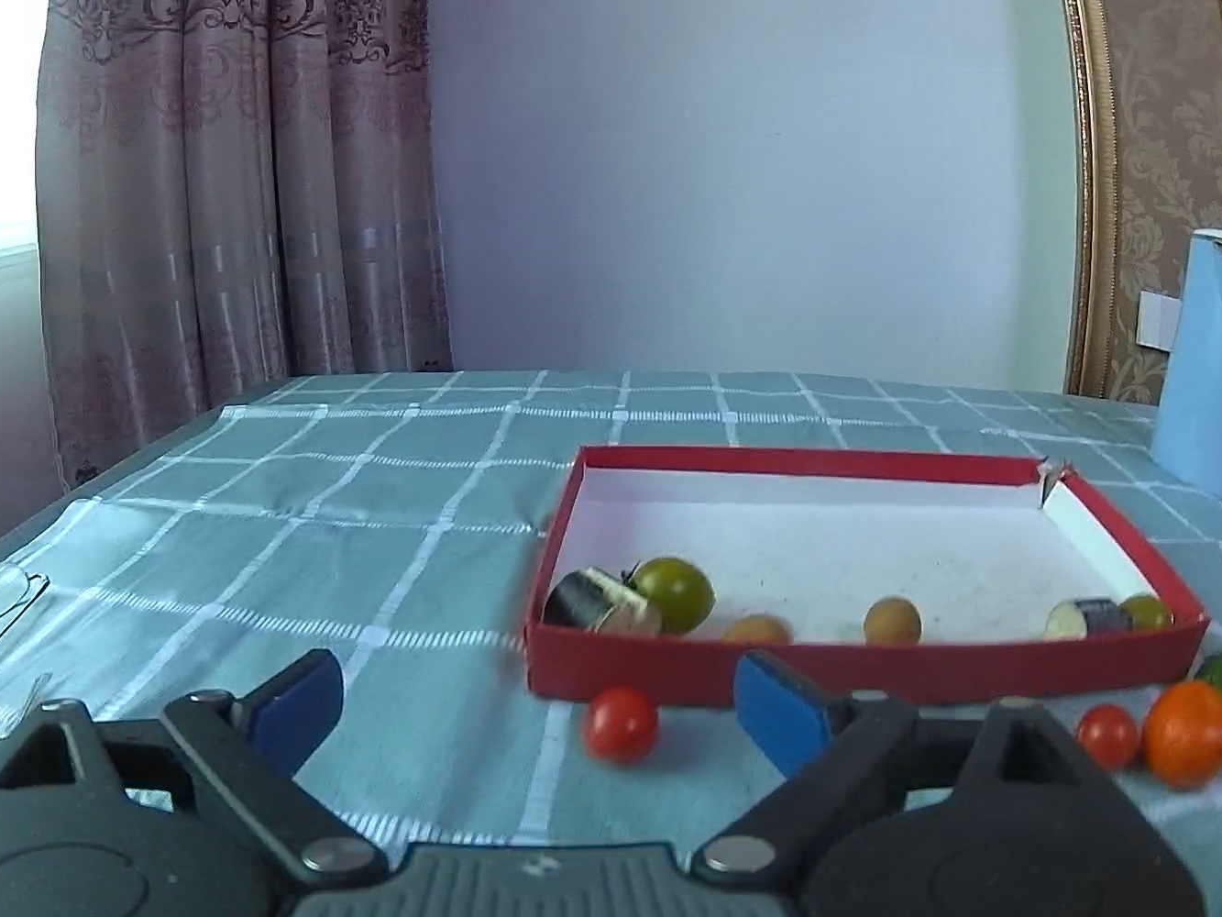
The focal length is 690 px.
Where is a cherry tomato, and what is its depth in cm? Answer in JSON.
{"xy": [622, 724], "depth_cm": 21.3}
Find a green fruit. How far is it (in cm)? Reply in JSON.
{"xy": [675, 593], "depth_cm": 26.8}
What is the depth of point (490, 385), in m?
0.689
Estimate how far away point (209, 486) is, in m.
0.457
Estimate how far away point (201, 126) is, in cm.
74.9
